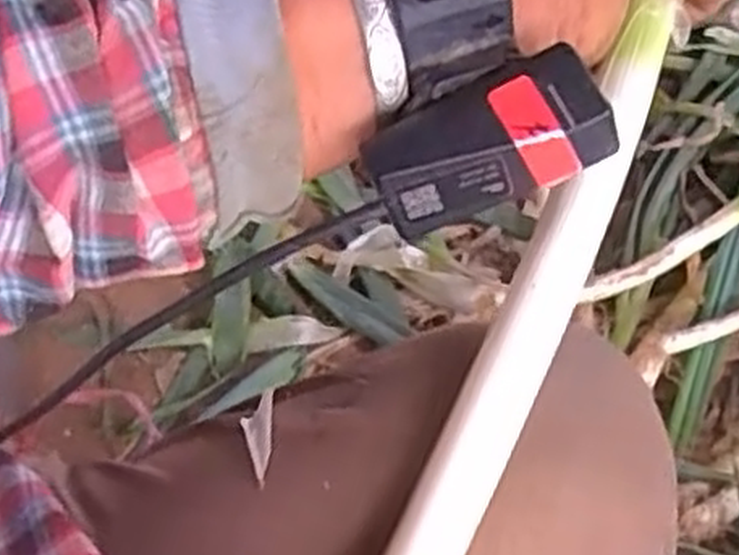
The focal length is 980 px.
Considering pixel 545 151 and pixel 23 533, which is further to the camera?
pixel 23 533

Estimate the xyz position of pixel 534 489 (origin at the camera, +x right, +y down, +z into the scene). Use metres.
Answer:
(0.046, 0.059, 0.273)

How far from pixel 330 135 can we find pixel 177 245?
0.173 ft

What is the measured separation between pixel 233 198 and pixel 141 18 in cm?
5.4

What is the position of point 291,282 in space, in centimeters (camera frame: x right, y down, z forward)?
(-7.0, 0.4, 89.2)

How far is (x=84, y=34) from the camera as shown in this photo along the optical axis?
0.245 m

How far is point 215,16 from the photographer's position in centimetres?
26.0

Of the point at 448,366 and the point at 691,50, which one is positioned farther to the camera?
the point at 691,50

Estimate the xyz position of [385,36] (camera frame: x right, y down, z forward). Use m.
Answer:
(0.004, -0.066, 0.271)

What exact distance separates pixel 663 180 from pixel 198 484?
666mm

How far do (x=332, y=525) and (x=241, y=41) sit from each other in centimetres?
13.7

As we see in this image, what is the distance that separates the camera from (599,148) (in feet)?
0.847

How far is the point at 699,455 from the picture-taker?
72.9 cm

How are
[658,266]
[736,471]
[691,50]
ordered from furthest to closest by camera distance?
[691,50] → [658,266] → [736,471]

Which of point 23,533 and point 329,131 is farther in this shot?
point 23,533

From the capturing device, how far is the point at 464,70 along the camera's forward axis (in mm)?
268

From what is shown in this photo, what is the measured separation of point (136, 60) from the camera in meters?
0.248

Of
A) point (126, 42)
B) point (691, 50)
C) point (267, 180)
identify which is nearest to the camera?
point (126, 42)

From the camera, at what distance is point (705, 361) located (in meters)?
0.761

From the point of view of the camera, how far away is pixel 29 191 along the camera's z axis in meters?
0.250

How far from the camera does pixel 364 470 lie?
284 mm

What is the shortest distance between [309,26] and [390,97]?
2.9 centimetres

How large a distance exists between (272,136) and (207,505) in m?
0.115
